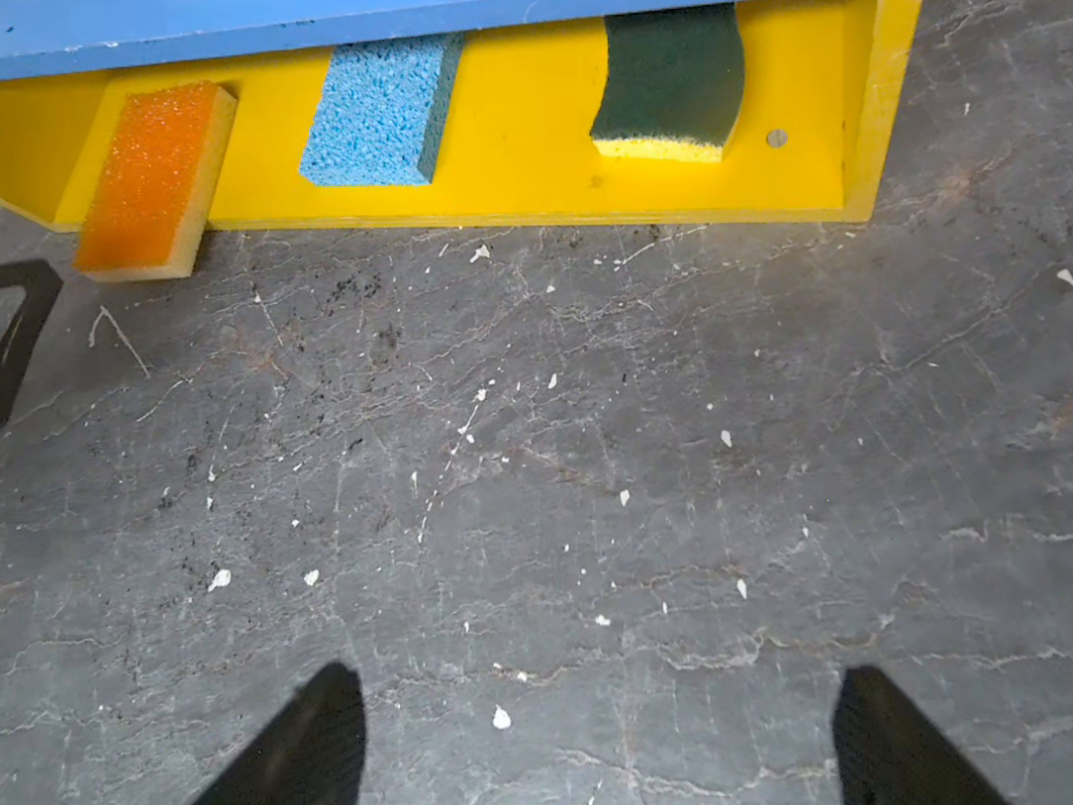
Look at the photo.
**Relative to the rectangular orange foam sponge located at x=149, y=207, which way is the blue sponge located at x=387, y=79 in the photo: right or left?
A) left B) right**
B

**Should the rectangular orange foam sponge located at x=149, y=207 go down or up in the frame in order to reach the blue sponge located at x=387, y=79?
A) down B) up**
B

